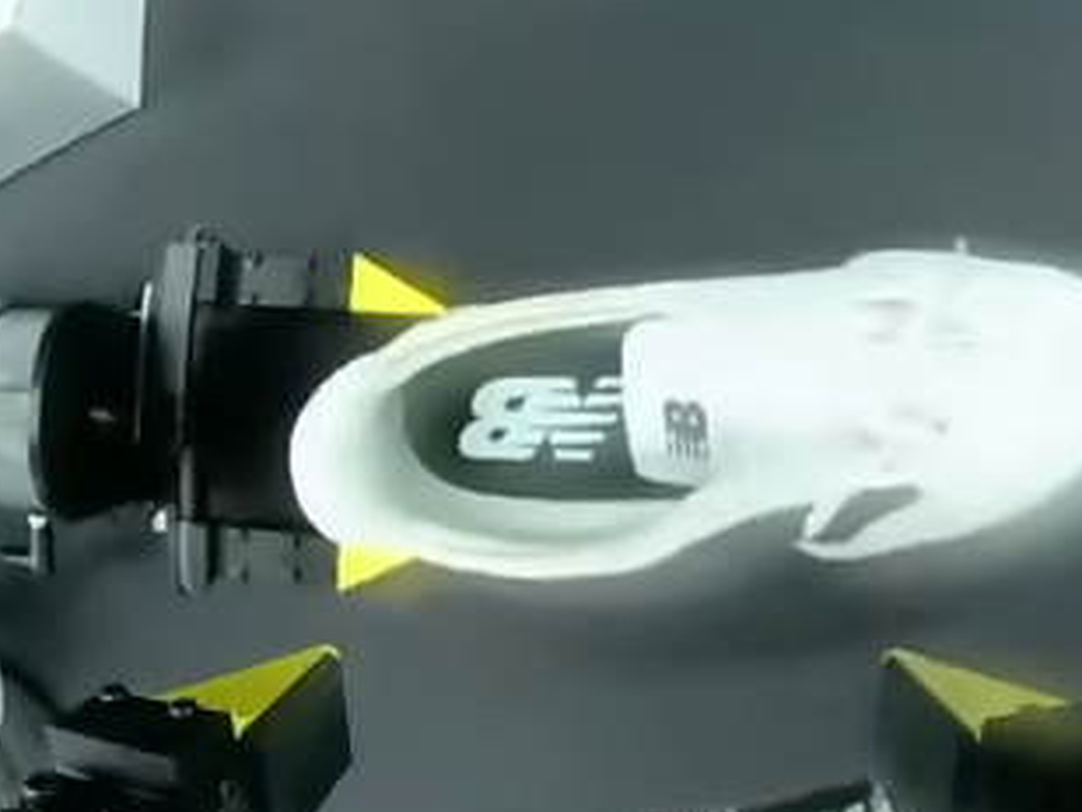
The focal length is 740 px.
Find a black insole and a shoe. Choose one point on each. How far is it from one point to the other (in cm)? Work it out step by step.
Black insole: at (516, 421), depth ≈ 24.2 cm
Shoe: at (898, 404), depth ≈ 19.5 cm
Offset across the image ≈ 11.1 cm
Depth offset = 24.2 - 19.5 = 4.7 cm
Distance = √(offset across the image² + depth offset²) = √(11.1² + 4.7²) = 12.1 cm
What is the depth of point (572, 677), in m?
0.285
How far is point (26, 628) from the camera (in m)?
0.297
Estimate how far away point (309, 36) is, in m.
0.290
